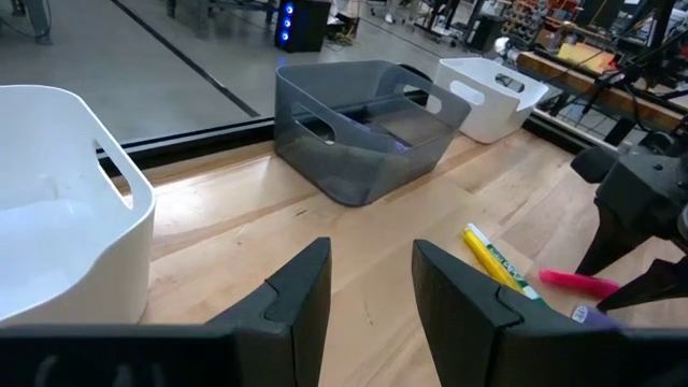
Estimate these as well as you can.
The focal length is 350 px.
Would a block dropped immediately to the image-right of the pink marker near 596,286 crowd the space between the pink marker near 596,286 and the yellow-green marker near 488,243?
no
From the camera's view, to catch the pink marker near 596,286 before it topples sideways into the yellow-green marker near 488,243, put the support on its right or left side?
left
